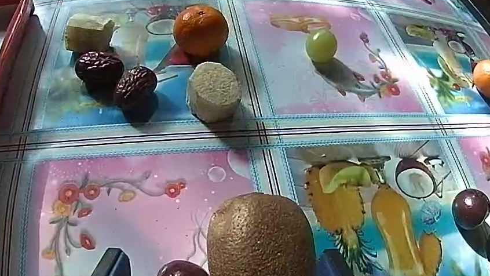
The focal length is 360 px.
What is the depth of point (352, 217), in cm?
18.8
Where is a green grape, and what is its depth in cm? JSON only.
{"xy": [321, 42], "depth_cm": 23.7}
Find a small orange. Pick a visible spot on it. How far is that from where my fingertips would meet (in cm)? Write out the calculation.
Where the fingertips would meet: pixel (222, 254), depth ≈ 13.1 cm
Small orange: pixel (199, 29), depth ≈ 21.6 cm
Ahead = object depth - fingertip depth = 21.6 - 13.1 = 8.5 cm
Right of the fingertips ≈ -1.5 cm
Down from the fingertips ≈ -11.8 cm
Straight-line distance = √(ahead² + right² + down²) = √(8.5² + (-1.5)² + (-11.8)²) = 14.6 cm
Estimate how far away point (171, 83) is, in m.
0.223
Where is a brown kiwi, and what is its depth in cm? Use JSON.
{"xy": [260, 241], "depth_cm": 13.3}
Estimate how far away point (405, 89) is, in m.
0.250
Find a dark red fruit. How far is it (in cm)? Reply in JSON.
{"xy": [470, 204], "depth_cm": 17.8}
